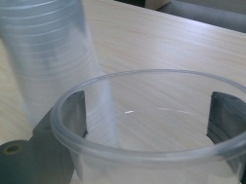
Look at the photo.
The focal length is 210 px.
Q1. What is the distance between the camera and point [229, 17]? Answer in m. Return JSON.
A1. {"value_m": 1.484}

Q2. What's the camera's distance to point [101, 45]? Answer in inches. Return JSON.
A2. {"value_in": 15.8}

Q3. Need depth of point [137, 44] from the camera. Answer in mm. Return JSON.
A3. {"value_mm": 393}

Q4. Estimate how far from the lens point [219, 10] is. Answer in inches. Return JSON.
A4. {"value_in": 61.2}

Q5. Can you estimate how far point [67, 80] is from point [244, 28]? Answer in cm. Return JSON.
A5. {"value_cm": 159.4}

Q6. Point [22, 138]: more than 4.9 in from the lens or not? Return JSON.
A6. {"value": true}

